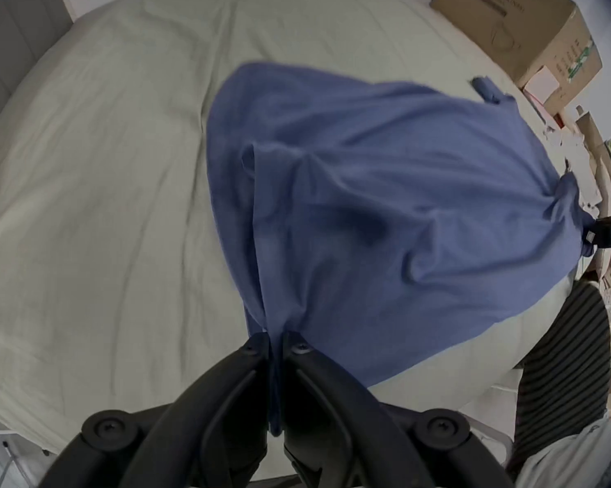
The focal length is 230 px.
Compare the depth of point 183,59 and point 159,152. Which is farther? point 183,59
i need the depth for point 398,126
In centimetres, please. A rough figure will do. roughly 20 centimeters
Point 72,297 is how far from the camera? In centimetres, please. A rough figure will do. roughly 12 centimeters
